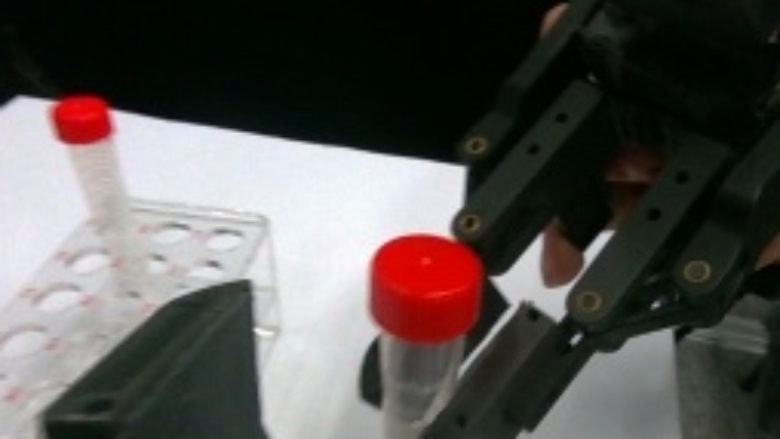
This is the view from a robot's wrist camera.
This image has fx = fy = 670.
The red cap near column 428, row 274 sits 12.2 cm from the camera.
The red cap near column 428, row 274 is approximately 2.0 cm in width.
